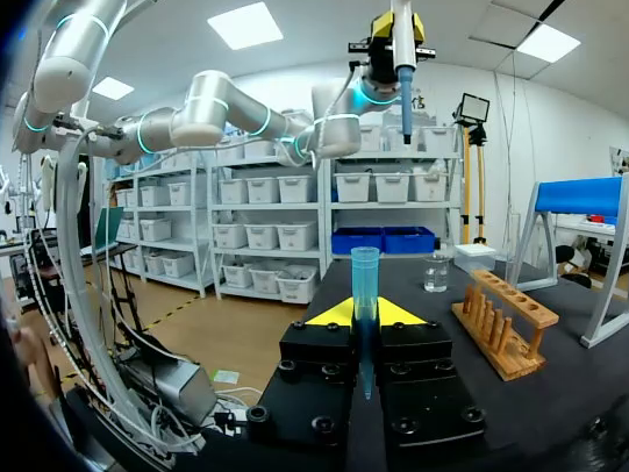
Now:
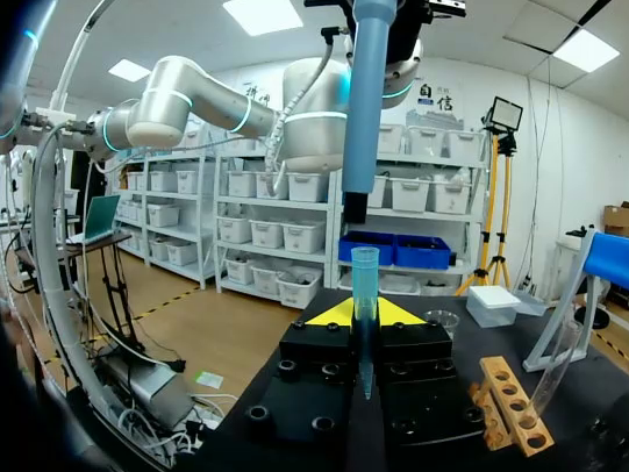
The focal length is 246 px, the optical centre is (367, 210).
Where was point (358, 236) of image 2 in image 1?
[349, 230]
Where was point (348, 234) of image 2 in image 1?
[338, 229]
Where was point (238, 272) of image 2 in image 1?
[237, 277]
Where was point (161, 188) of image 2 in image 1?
[152, 203]
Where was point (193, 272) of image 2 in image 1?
[192, 282]
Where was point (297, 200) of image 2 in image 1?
[288, 202]
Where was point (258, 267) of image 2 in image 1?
[256, 269]
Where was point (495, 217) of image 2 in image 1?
[473, 202]
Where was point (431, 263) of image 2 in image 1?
[418, 248]
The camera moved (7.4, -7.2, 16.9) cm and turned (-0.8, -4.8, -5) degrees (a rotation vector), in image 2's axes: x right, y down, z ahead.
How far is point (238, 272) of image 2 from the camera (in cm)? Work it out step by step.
In image 1: (237, 277)
Lens distortion: too large to triangulate
Depth ≈ 204.3 cm
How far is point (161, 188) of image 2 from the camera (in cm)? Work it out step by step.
In image 1: (152, 203)
Lens distortion: too large to triangulate
Depth ≈ 207.5 cm
